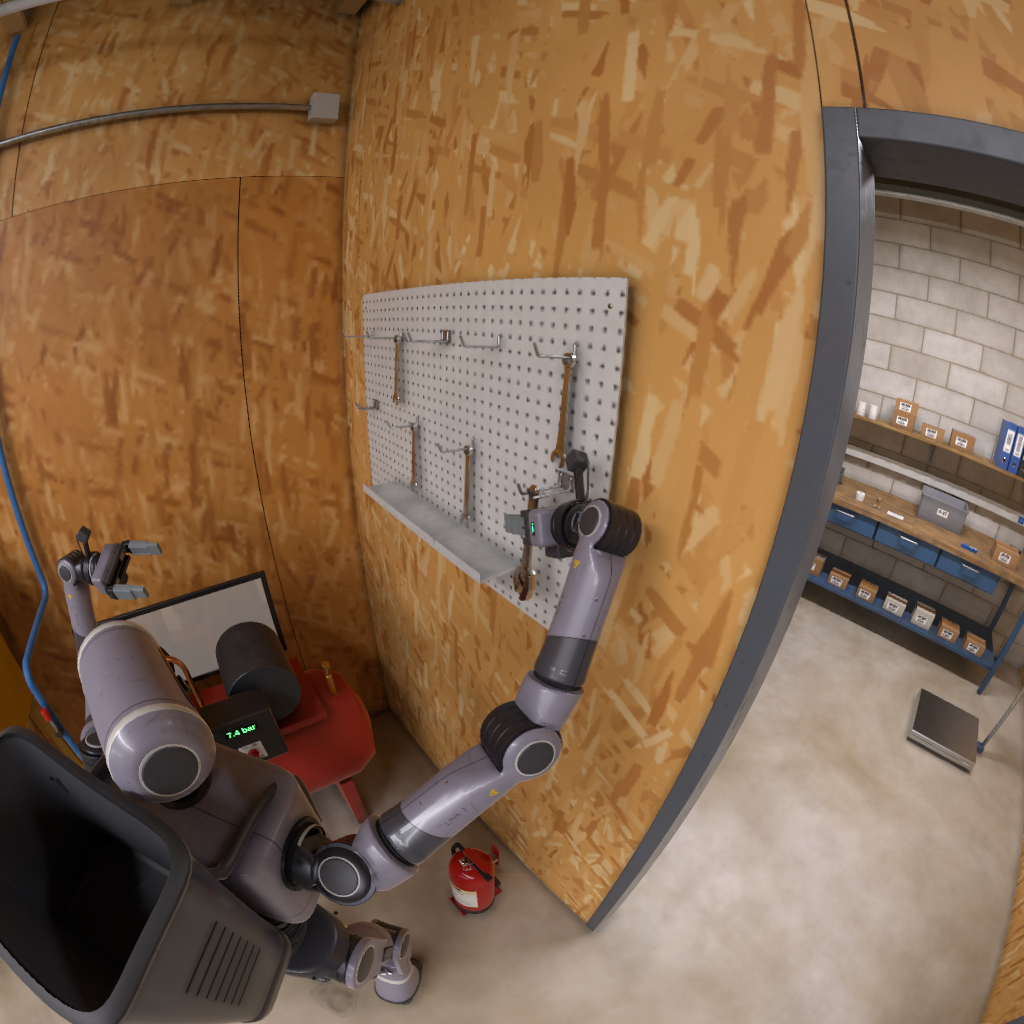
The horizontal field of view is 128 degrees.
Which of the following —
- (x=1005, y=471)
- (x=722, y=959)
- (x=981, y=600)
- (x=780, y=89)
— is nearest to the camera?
(x=780, y=89)

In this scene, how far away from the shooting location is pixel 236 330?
3.791 ft

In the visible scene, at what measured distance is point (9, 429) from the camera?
741 millimetres

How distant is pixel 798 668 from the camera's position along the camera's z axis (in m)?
2.346

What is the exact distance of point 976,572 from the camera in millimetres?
1799

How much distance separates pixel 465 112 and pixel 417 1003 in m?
2.420

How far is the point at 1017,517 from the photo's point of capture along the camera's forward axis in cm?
184.1

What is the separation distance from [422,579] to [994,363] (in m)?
3.879

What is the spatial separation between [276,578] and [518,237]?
1.414m

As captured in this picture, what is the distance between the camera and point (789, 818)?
146.0 centimetres

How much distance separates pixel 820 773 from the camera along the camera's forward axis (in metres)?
1.644

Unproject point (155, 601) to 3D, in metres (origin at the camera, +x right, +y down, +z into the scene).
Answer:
(-1.231, 0.309, 1.232)

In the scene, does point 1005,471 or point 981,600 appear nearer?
point 1005,471

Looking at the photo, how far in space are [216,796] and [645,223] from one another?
3.099 ft

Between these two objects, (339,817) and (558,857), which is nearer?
(558,857)

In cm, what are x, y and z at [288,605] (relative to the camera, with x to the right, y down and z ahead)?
(-85.9, 35.9, 159.8)

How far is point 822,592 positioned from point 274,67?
4.469 metres

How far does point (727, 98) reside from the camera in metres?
0.345

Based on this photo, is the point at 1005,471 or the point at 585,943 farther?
the point at 1005,471

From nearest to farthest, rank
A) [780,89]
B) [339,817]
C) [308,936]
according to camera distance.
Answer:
1. [780,89]
2. [308,936]
3. [339,817]

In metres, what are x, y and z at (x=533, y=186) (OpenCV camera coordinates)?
(0.035, -0.534, 0.622)

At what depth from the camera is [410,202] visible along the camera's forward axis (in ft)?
2.962

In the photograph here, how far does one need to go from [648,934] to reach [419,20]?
290.1 cm
